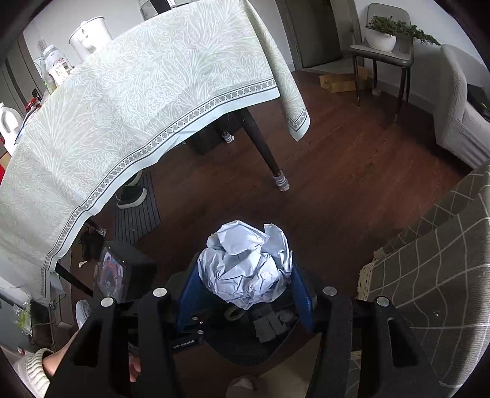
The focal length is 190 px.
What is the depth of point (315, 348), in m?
0.410
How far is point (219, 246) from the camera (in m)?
0.104
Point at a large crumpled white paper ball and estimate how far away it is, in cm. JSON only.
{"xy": [245, 263], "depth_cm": 9.4}
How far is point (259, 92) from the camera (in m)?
0.362
